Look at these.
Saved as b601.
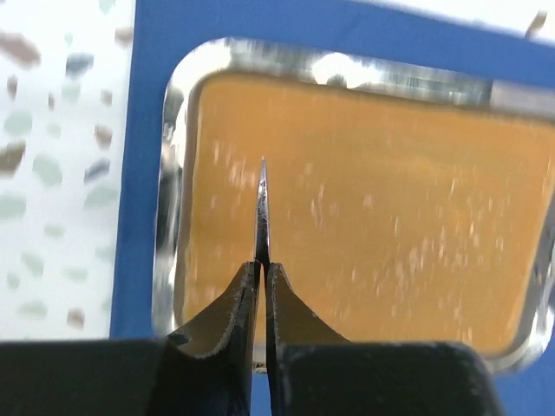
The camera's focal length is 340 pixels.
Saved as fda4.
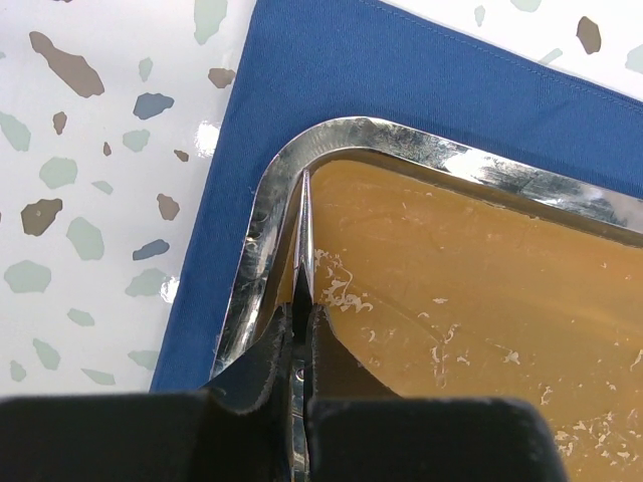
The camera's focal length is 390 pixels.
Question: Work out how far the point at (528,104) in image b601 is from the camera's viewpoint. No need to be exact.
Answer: Around 20 centimetres.

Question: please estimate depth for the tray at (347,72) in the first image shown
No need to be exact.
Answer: Looks like 18 centimetres.

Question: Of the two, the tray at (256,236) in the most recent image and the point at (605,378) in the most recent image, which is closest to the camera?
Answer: The tray at (256,236) in the most recent image is the nearer one.

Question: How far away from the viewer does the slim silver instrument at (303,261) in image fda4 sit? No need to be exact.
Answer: 14 centimetres, roughly.

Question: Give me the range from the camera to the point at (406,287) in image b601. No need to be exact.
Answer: It's 22 centimetres away.

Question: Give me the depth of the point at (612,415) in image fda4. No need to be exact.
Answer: Roughly 17 centimetres.

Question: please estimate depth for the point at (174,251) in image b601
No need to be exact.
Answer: Roughly 19 centimetres from the viewpoint.

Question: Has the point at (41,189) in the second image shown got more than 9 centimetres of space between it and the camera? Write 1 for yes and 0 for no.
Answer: 1

